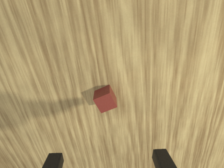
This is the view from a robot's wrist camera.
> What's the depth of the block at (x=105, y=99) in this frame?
Close to 7.4 inches.
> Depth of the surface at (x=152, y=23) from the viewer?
6.8 inches, roughly.
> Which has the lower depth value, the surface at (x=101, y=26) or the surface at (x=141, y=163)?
It looks like the surface at (x=101, y=26) is nearer.
